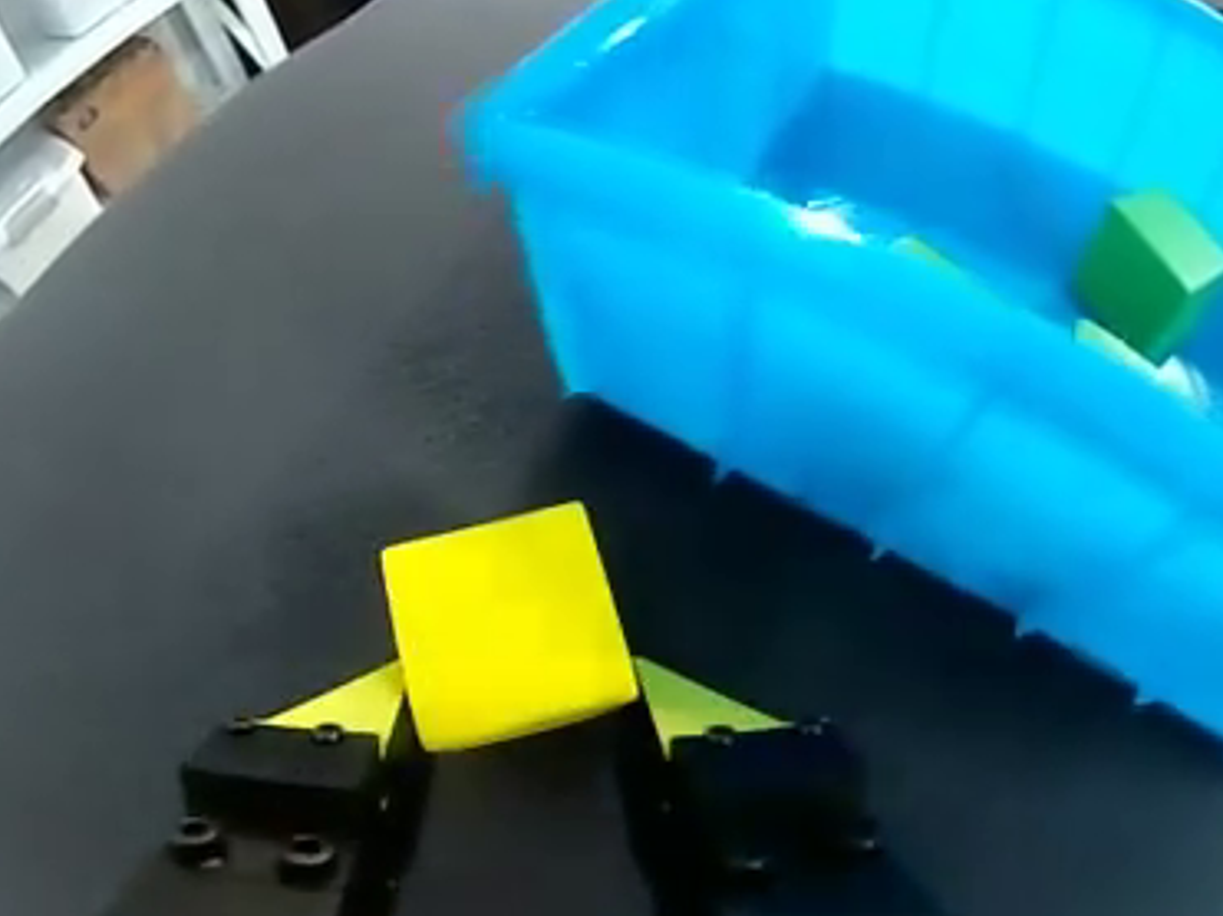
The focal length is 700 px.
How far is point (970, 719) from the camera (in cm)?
9.9
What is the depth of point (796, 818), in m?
0.064
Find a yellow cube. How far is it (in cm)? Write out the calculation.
Pixel: (502, 607)
Endpoints: (400, 654), (611, 603)
Size in pixels = √((611 - 400)² + (654 - 603)²) = 217 px
True size ≈ 3.0 cm
Depth = focal length · true size / size in pixels = 700 · 3.0 / 217 = 9.7 cm
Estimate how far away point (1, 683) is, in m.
0.137
